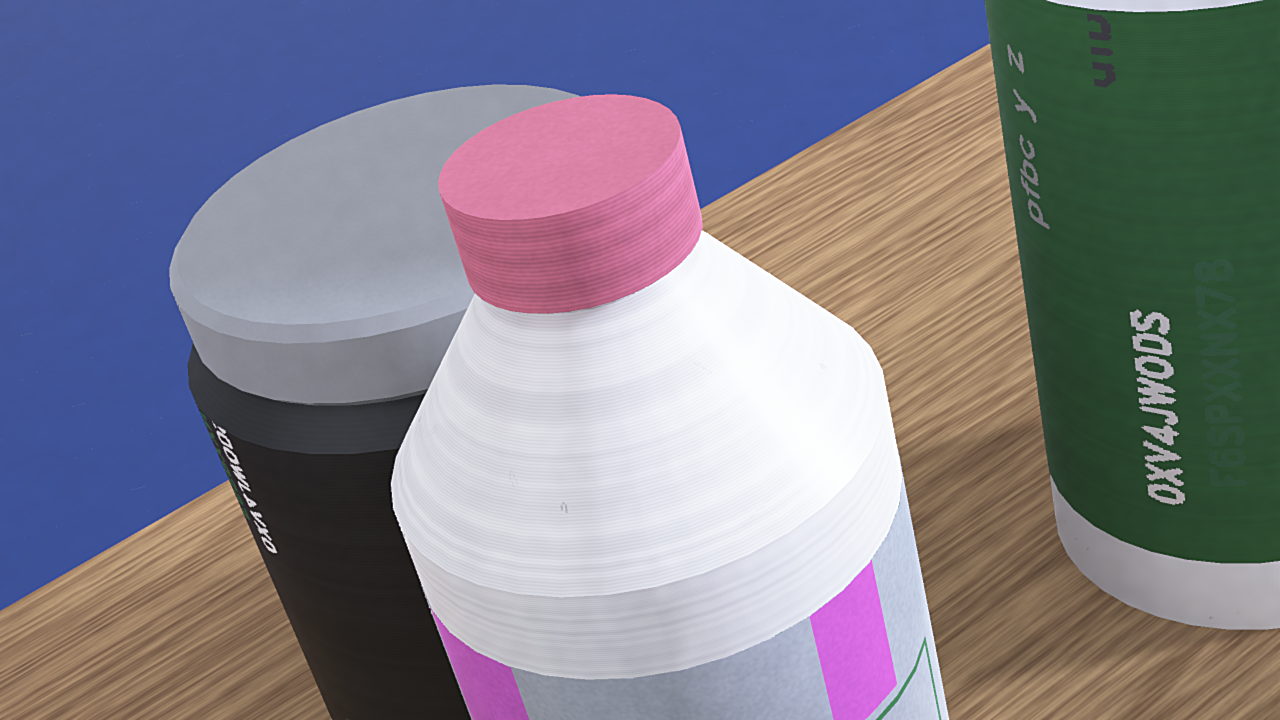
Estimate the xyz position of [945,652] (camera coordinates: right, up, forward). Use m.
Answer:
(0.054, -0.052, 0.342)

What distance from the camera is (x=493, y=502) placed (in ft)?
0.765

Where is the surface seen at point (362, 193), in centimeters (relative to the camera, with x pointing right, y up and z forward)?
(-4.5, 2.7, 31.5)

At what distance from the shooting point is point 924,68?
274.8 centimetres

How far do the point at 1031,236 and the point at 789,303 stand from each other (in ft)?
0.273

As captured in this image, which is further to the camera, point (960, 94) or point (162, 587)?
point (960, 94)

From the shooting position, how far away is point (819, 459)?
0.234m

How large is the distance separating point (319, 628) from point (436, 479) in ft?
0.293

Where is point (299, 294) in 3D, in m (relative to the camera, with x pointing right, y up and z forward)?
(-0.051, 0.010, 0.292)

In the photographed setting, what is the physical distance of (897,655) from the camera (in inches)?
9.96

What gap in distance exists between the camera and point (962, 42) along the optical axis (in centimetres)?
279.0

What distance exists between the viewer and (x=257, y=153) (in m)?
3.022

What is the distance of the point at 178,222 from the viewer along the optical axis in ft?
9.449

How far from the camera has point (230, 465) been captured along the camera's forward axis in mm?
311

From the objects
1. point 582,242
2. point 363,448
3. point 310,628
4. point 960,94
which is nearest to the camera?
point 582,242

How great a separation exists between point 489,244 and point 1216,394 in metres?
0.135

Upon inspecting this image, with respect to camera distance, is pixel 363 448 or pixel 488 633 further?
pixel 363 448

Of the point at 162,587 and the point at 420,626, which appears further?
the point at 162,587

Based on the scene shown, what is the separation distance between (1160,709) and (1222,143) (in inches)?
3.86

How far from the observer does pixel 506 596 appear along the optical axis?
232mm

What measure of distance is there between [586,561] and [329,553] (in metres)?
0.088

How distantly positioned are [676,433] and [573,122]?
0.041 meters

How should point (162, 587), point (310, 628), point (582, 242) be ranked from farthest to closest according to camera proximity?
point (162, 587) → point (310, 628) → point (582, 242)
